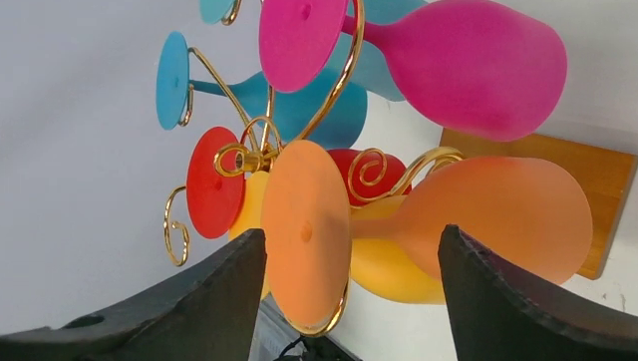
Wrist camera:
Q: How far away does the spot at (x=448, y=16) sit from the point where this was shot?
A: Roughly 225 mm
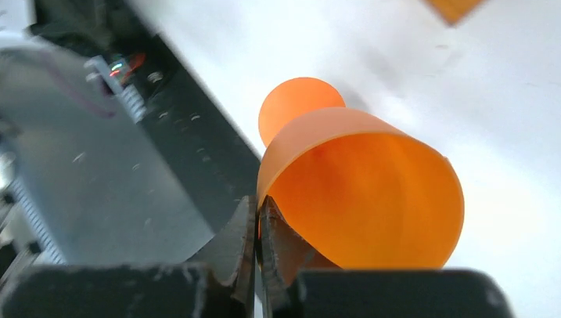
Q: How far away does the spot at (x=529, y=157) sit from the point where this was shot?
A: Roughly 328 mm
